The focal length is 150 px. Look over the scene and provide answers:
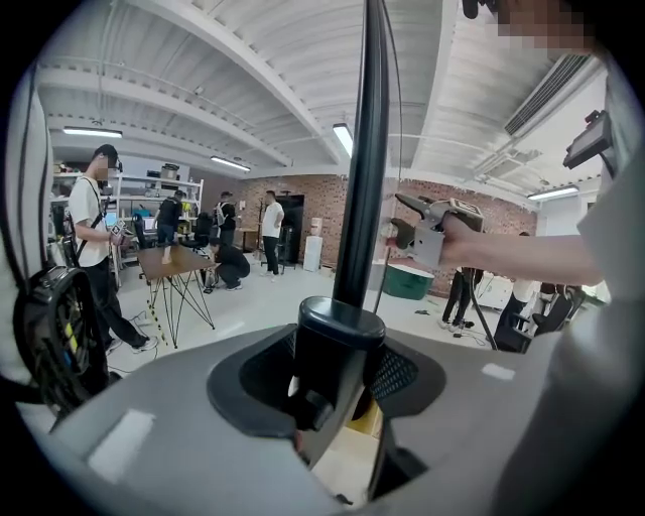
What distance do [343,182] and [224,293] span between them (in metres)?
3.215

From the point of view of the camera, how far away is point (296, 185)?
374.7 centimetres

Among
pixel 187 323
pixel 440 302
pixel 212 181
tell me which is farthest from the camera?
pixel 212 181

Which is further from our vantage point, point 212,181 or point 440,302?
point 212,181

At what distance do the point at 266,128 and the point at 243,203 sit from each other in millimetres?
2942

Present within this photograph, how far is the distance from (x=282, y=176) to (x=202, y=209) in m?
2.692

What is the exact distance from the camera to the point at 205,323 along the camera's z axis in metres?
1.310

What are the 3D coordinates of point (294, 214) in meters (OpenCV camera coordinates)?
(-0.571, -0.830, 2.964)

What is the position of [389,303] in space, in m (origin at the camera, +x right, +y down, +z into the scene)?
(1.113, 0.817, 2.367)

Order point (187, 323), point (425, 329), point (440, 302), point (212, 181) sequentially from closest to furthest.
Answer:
point (187, 323), point (425, 329), point (440, 302), point (212, 181)

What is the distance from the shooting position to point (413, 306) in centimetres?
230.7

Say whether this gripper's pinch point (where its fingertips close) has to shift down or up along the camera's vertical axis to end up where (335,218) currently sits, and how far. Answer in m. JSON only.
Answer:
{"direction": "up", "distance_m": 0.922}

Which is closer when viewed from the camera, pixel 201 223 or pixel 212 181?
pixel 201 223

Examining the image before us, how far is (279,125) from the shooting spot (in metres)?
2.127

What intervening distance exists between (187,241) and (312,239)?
2818 mm

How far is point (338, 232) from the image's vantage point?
11.446 ft

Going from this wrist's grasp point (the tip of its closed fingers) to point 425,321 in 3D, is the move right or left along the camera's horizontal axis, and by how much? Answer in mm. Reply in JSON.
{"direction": "right", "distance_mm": 1494}

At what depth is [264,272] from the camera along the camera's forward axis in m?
3.041

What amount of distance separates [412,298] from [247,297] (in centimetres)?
285.2

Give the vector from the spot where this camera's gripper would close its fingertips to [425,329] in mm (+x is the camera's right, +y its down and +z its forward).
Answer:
(1375, 944, 1594)

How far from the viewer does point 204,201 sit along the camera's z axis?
3.804 metres

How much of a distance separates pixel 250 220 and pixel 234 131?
2.798 meters

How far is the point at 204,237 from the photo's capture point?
2964 mm

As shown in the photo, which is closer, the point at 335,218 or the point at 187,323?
the point at 187,323

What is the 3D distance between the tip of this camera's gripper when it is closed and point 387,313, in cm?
231.5

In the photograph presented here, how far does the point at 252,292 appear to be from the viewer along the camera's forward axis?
7.049ft

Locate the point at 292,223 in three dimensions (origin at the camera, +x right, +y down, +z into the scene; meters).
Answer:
(-0.620, -0.655, 3.019)
